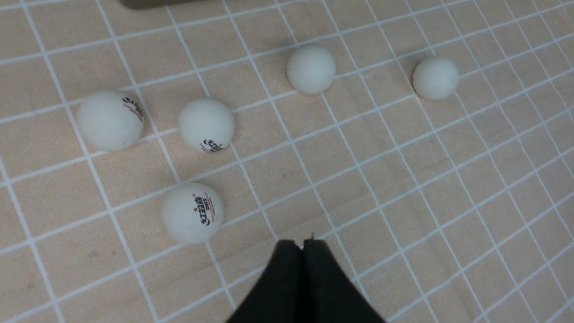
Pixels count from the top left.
Q1. Which one is closer to the lens, the surface at (241, 187) or the surface at (530, 228), in this image?
A1. the surface at (241, 187)

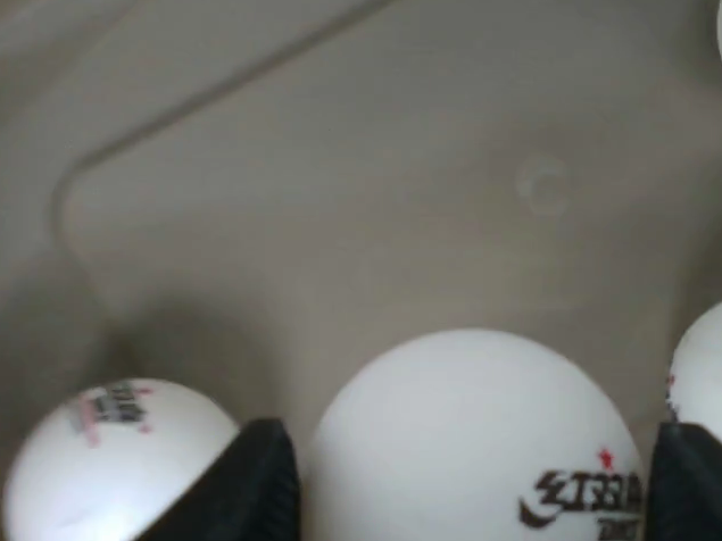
Q2. Which one is closer to the lens, the surface at (275, 498) or the surface at (671, 342), in this image?
A2. the surface at (275, 498)

